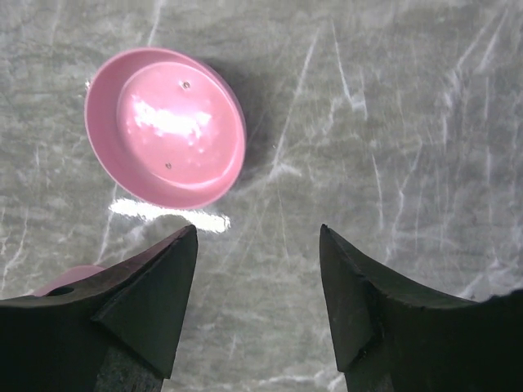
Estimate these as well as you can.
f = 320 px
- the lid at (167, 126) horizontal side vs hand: Left
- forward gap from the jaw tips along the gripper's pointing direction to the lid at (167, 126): 10.6 centimeters
